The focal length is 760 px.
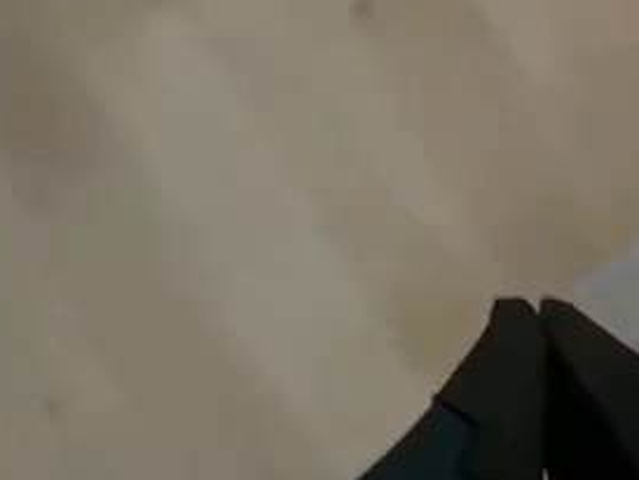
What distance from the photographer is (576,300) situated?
0.817 ft

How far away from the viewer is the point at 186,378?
280mm

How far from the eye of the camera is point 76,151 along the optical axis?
28.8 centimetres

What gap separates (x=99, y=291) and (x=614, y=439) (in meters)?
0.244

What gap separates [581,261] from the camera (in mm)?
249

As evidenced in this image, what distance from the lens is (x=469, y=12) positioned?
25.6 cm

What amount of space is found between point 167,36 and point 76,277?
9.1 cm

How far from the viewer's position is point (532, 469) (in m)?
0.060

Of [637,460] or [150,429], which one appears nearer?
[637,460]

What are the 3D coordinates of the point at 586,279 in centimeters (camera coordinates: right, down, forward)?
(9.0, 1.4, 24.8)

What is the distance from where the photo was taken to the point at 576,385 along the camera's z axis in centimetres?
7.6

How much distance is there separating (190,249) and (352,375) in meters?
0.071

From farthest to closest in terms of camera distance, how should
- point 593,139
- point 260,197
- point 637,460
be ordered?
point 260,197 > point 593,139 > point 637,460

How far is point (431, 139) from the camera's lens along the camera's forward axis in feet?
0.852

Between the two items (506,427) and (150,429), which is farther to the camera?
(150,429)

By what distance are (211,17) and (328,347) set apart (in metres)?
0.123

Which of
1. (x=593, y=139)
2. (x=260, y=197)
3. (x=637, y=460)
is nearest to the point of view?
(x=637, y=460)

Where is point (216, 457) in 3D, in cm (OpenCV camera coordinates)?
(-3.4, 7.5, 27.7)

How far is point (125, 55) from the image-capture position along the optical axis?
0.284m

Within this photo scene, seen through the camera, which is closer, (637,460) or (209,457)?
(637,460)

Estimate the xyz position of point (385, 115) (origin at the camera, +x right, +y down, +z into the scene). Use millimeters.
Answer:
(23, -43, 263)

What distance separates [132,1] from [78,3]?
0.77 inches

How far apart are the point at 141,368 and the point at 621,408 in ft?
0.767
